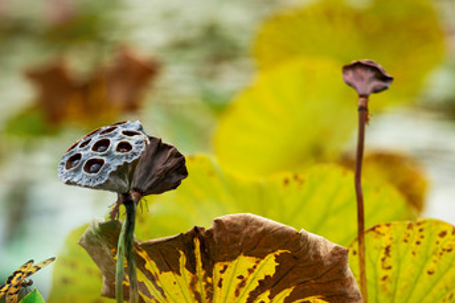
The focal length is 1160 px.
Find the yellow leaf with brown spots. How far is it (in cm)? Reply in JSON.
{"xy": [253, 285], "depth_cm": 111.6}
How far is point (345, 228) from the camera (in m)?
1.390
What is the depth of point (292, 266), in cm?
109.5
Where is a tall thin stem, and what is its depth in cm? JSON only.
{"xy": [360, 237], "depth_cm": 113.1}
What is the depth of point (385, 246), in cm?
121.6
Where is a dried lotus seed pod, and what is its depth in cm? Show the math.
Pixel: (105, 158)
Edge pixels: (61, 180), (147, 136)
Apparent size = sqrt((147 - 61)^2 + (180 - 136)^2) = 97 px
True size ≈ 8.3 cm
Depth = focal length * true size / apparent size = 1160 * 8.3 / 97 = 99.3 cm
